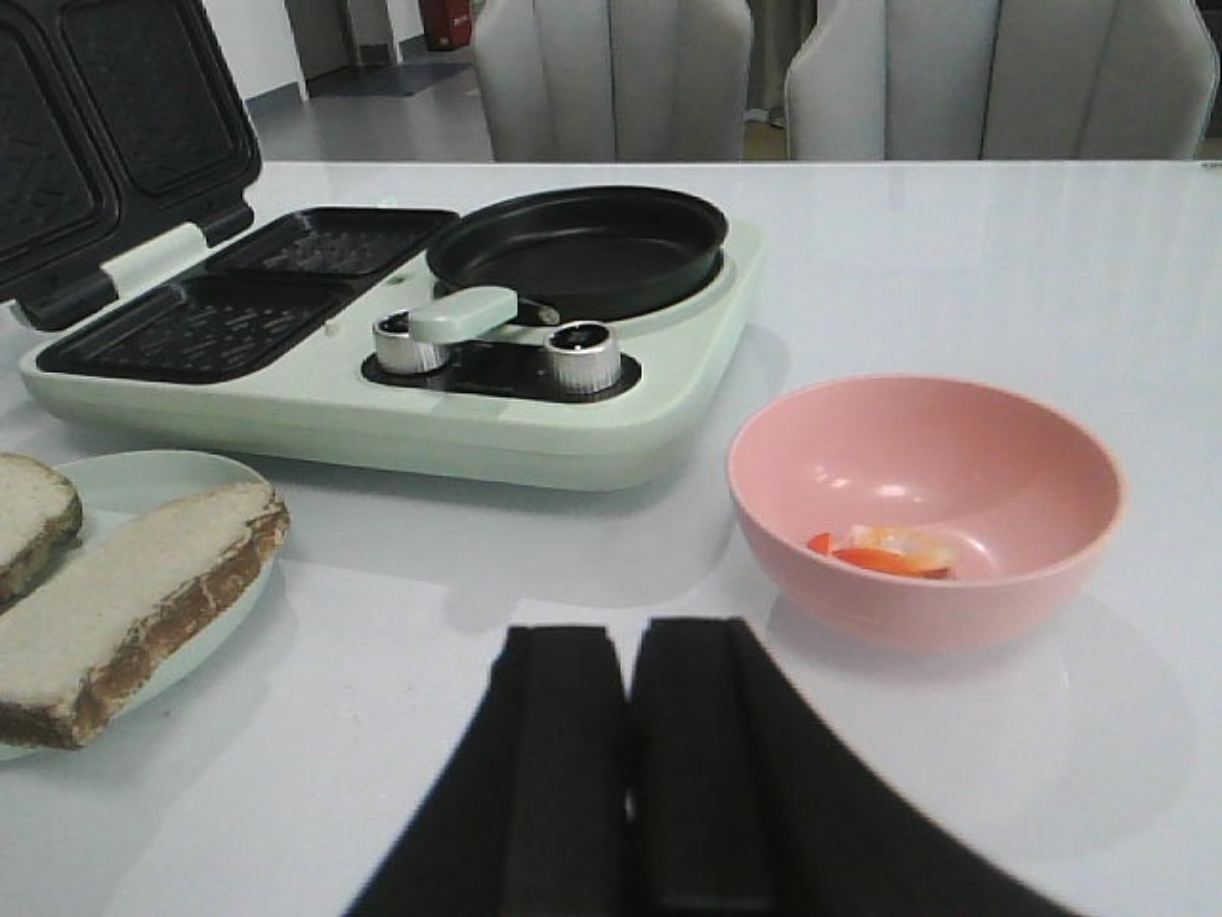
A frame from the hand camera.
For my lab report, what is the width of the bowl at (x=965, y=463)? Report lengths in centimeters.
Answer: roughly 12.1 centimeters
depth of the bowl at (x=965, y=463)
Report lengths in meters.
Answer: roughly 0.380 meters
